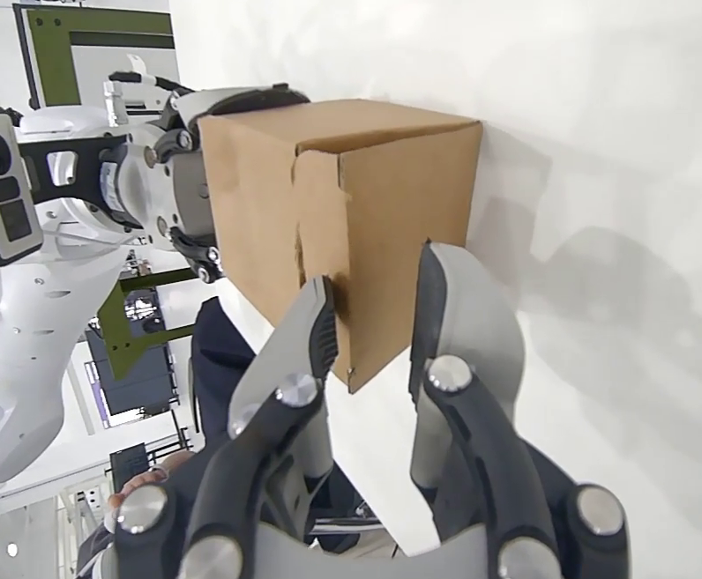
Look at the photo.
what is distance between point <224, 25> and point <19, 486>
I need it in cm. Round it. roughly 729 cm
How far is point <470, 34> from me, looking through this camera? I need it in cm. Round it. About 15 cm from the camera.
Point <224, 25> or point <19, 486>: which one is farther away from the camera? Point <19, 486>.
Could you check which is nearer to the camera, point <698, 176> or point <580, 383>? That would be point <698, 176>.
